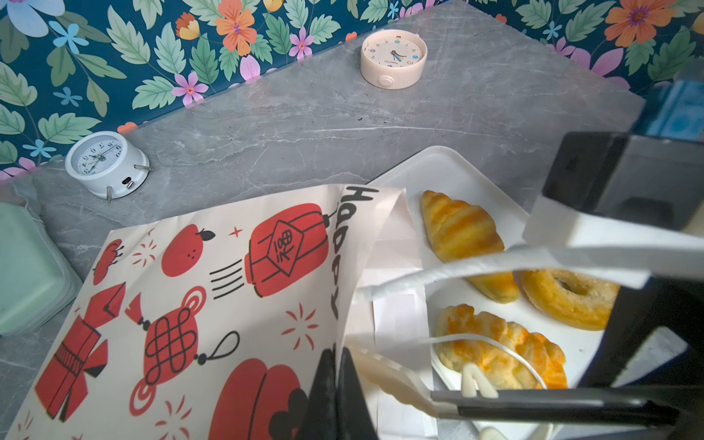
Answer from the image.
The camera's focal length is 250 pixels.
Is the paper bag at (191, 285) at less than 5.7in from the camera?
nope
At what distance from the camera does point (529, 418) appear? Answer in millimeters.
The depth is 113mm.
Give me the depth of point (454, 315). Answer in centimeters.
Somewhere near 23.9cm.
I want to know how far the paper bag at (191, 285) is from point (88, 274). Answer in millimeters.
206mm or so.
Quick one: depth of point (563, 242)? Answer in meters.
Depth: 0.084m.
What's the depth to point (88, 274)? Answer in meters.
Its depth is about 0.293m.
